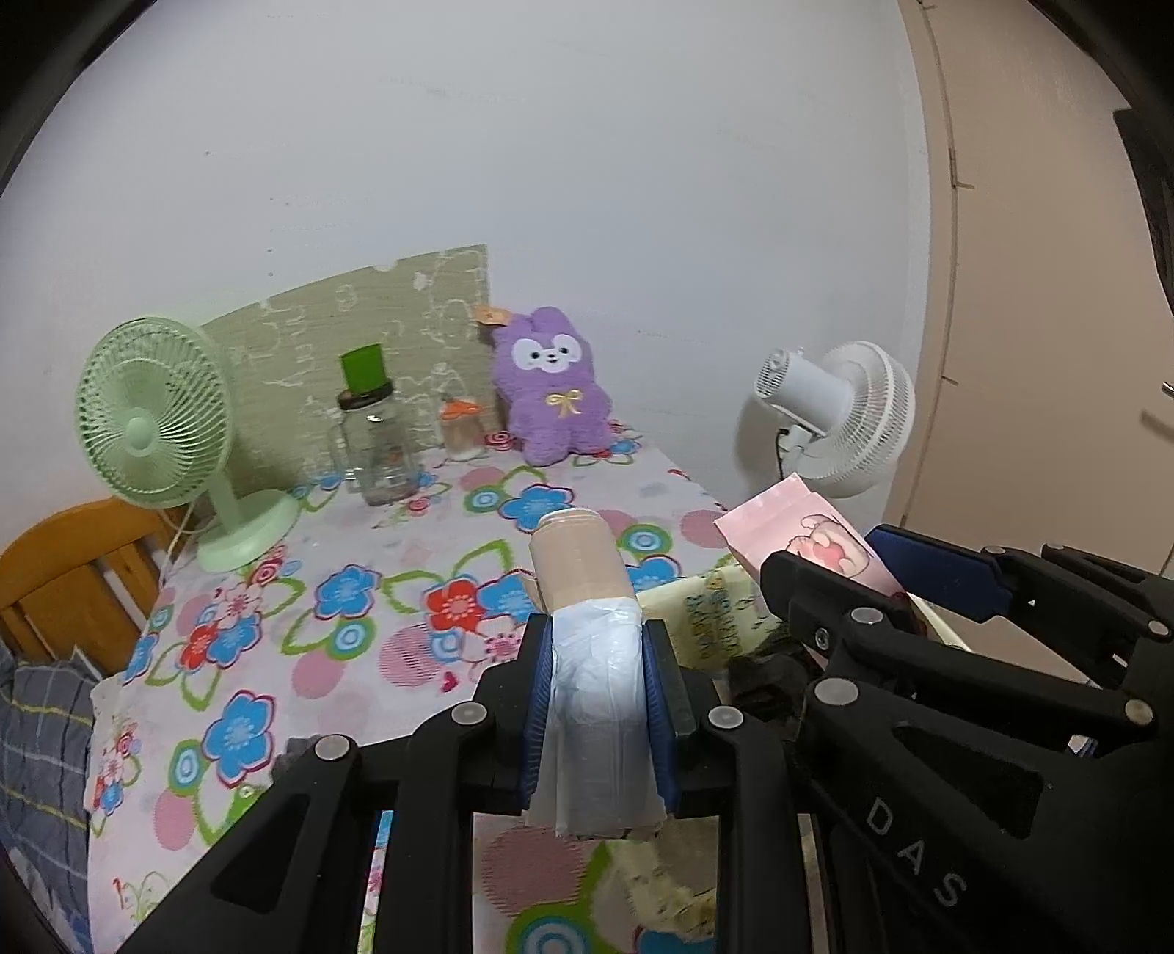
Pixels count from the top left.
the tan core at x=588, y=588 aperture needed	2.5 centimetres
the purple plush rabbit at x=555, y=390 measured width	12.6 centimetres
point-to-point distance the small orange-lidded jar at x=461, y=430–the tan core at x=588, y=588	50.5 centimetres
